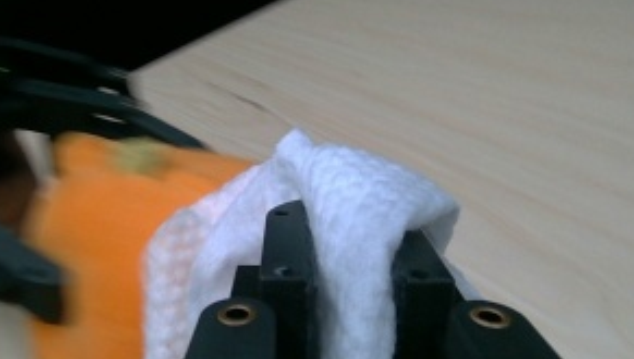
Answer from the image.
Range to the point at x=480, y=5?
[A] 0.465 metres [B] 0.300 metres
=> A
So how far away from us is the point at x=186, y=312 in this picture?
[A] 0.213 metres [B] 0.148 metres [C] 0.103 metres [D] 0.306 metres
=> C
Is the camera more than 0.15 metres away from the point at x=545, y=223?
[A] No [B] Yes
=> B
